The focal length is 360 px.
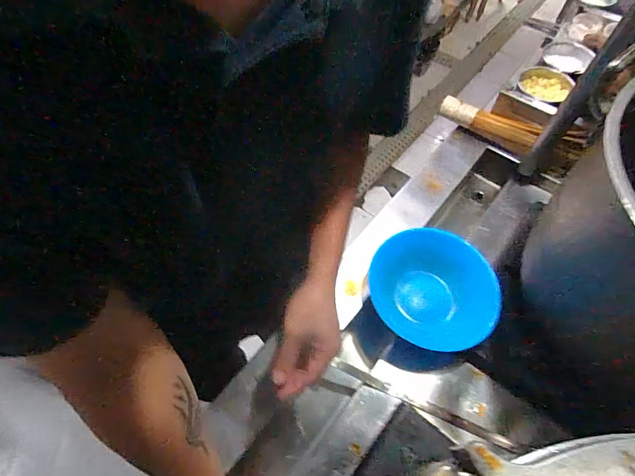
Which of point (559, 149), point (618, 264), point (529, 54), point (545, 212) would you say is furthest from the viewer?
point (529, 54)

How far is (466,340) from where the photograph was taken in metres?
0.569

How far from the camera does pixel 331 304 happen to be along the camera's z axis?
420mm

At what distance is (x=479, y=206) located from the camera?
2.546ft

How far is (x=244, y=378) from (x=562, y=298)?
46.4cm

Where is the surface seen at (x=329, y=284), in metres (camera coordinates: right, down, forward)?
(0.016, 0.056, 0.425)

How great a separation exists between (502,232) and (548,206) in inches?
9.59

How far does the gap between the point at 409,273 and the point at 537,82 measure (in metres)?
0.555

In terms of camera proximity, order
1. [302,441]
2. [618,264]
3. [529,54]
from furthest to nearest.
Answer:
[529,54], [302,441], [618,264]

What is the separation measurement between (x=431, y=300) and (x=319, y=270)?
0.921ft

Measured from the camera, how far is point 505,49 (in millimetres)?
2025

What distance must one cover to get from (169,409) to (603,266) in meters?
0.451

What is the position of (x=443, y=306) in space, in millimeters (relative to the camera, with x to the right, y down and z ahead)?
(217, 118, 608)

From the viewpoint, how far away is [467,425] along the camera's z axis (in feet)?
1.782

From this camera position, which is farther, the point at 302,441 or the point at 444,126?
the point at 444,126

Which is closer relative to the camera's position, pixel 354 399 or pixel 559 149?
pixel 354 399

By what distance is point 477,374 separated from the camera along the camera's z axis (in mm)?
587

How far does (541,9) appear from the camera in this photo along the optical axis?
2.096 meters

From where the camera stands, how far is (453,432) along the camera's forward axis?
1.757 feet

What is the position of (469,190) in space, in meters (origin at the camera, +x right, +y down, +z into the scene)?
(0.354, -0.110, 0.820)

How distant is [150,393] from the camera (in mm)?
343

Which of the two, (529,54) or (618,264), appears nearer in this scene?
(618,264)

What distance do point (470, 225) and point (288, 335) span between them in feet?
1.765
